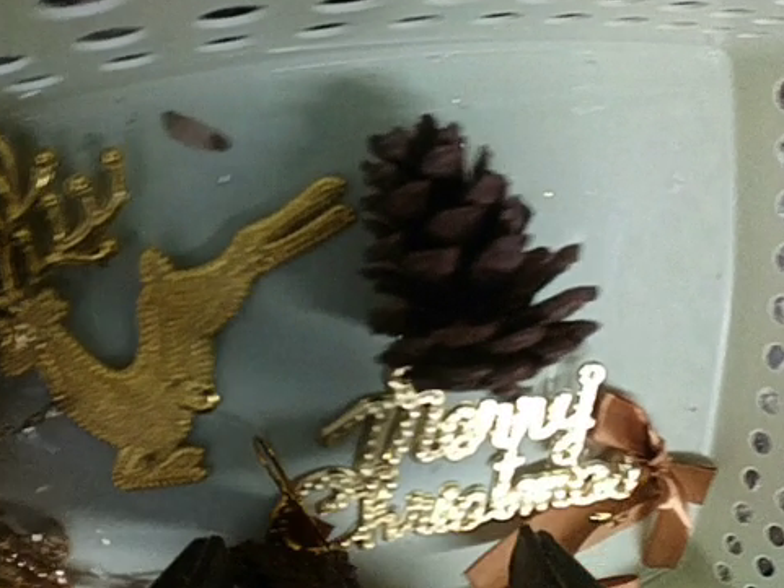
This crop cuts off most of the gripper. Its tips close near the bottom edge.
For the fingers to point straight at the gold reindeer located at <139, 408>, how much horizontal and vertical travel is needed? -> 4.6 centimeters to the left and 2.0 centimeters up
Would the gripper have to move left or right to meet the pinecone located at <450, 264>? -> right
How far does the hand need to go straight ahead to be even with the gold reindeer located at <139, 408>? -> 1.9 centimeters
Left/right offset of the gold ornament located at <403, 421> with respect to the end effector? -> 0.7 centimeters to the right
Give the along-axis distance from the fingertip plane to the gold ornament located at <403, 421>. -> 3.4 centimeters
Determine the axial distance between the fingertips and the pinecone located at <450, 264>. -> 1.2 centimeters
